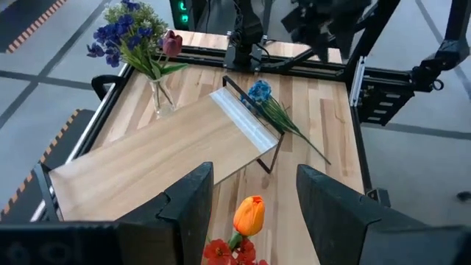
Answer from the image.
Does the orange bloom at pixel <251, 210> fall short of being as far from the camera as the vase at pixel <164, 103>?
Yes
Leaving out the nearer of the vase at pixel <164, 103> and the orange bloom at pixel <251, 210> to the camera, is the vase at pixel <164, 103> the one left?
Yes
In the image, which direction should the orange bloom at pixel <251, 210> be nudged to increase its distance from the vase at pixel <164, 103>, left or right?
Right
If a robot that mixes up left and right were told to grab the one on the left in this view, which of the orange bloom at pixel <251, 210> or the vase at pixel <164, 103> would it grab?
The orange bloom
